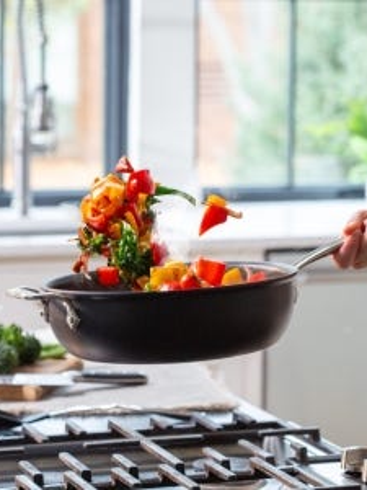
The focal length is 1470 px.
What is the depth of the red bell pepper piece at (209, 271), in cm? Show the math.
Opposite edges: (193, 270), (226, 270)
True size ≈ 3.6 cm
Apparent size = 226 - 193 = 33 px
Distance = focal length * true size / apparent size = 1470 * 3.6 / 33 = 160.4 cm
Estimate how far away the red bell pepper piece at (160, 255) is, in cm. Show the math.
Opposite edges: (157, 241), (157, 266)
True size ≈ 2.8 cm
Apparent size = 266 - 241 = 25 px
Distance = focal length * true size / apparent size = 1470 * 2.8 / 25 = 164.6 cm
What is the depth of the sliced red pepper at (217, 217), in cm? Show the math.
Opposite edges: (201, 215), (242, 215)
True size ≈ 4.6 cm
Apparent size = 242 - 201 = 41 px
Distance = focal length * true size / apparent size = 1470 * 4.6 / 41 = 164.9 cm
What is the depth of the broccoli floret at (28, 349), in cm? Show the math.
Opposite edges: (29, 334), (29, 365)
True size ≈ 5.1 cm
Apparent size = 365 - 334 = 31 px
Distance = focal length * true size / apparent size = 1470 * 5.1 / 31 = 241.8 cm
